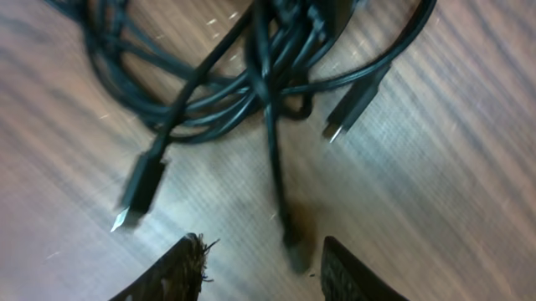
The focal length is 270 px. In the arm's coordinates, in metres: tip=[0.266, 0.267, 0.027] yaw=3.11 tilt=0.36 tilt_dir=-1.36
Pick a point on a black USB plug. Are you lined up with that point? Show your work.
Black USB plug: pixel (348, 109)
Spot straight below the gripper: (272, 214)
Offset right in the picture: about 0.033 m
Offset up in the picture: about 0.050 m
Picture right, in the arm's axes = (cos(yaw), sin(yaw)) = (cos(3.11), sin(3.11)) = (-1.000, 0.032)
Picture up, in the arm's axes = (-sin(yaw), cos(yaw)) = (-0.032, -1.000)
Move = offset right * picture right + offset up * picture up = 0.033 * (-1.000, 0.032) + 0.050 * (-0.032, -1.000) = (-0.035, -0.049) m
Target = tip + move = (0.266, 0.267) + (-0.035, -0.049) = (0.231, 0.218) m
Length of the move = sqrt((-0.035)^2 + (-0.049)^2) = 0.060 m
Lined up (within 0.02 m)? 0.060 >= 0.02, so no
